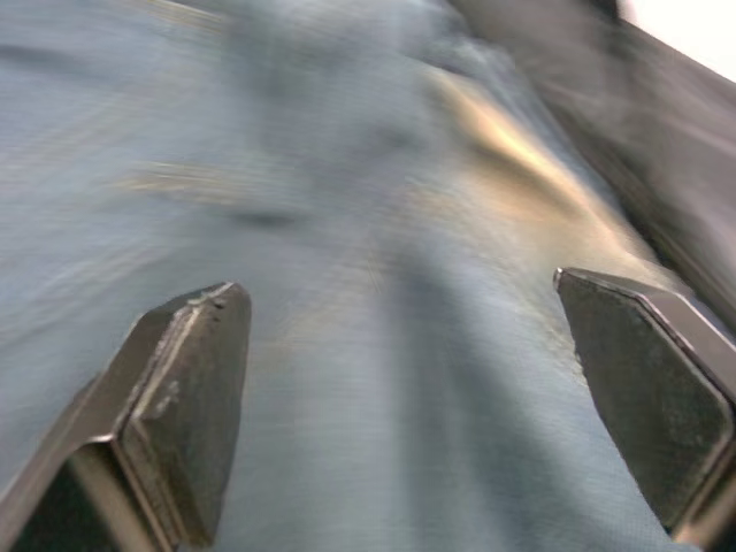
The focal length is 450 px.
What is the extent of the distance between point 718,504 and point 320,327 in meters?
0.118

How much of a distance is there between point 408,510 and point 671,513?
7.8 centimetres

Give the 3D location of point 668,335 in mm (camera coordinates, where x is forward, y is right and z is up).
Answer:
(67, 46, -10)

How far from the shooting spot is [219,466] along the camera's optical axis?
0.076 m

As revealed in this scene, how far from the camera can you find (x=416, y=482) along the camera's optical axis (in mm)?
134

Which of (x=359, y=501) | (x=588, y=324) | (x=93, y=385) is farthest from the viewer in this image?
(x=359, y=501)

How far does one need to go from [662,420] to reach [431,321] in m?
0.097

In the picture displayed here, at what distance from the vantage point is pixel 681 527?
0.216 ft

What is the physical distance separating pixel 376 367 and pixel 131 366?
98 mm

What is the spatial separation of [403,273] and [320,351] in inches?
1.75

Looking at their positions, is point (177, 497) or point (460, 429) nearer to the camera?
point (177, 497)

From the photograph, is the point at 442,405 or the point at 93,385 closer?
the point at 93,385

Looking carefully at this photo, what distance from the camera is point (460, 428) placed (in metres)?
0.143

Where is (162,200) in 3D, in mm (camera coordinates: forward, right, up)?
(178, -81, 28)

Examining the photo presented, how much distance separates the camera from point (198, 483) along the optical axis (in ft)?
0.225

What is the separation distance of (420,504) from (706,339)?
3.71 inches

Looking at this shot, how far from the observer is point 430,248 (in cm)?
18.2

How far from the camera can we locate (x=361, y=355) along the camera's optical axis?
15.5 centimetres

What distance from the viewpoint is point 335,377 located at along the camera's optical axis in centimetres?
14.9

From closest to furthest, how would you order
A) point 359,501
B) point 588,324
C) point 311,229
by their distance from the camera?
1. point 588,324
2. point 359,501
3. point 311,229

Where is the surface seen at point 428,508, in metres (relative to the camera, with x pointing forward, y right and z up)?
(0.131, 0.018, -0.069)

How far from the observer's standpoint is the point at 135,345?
0.067 m

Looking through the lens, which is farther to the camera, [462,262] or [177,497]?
[462,262]
